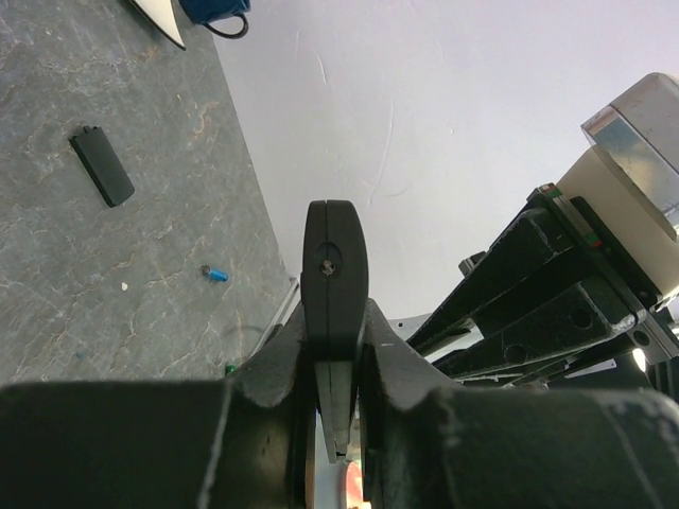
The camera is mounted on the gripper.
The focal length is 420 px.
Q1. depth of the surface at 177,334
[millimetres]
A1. 370 mm

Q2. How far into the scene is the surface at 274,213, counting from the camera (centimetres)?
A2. 79.9 cm

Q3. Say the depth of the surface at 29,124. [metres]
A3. 0.262 m

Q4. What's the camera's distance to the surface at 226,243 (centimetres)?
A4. 53.6 cm

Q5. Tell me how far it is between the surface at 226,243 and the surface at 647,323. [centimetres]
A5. 46.8 cm

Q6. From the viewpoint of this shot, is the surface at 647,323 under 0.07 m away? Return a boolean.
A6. false

